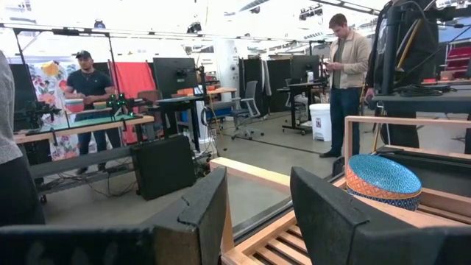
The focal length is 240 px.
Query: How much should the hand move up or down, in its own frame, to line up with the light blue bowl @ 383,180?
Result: 15.6 cm down
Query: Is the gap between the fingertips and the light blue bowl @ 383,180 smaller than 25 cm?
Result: no
